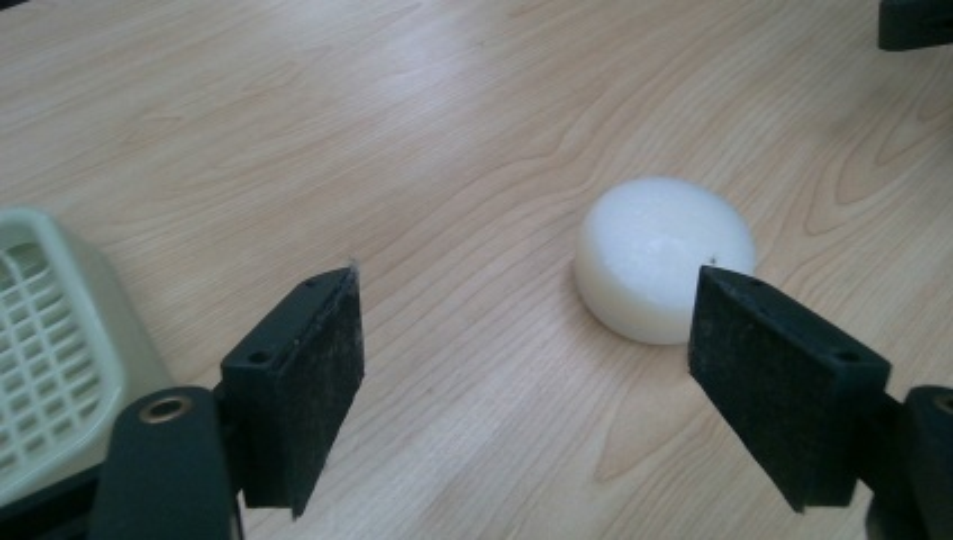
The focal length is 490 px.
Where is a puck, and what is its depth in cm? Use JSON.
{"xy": [664, 257], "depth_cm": 17.6}
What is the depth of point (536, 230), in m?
0.229
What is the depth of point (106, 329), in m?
0.170
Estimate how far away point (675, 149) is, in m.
0.255
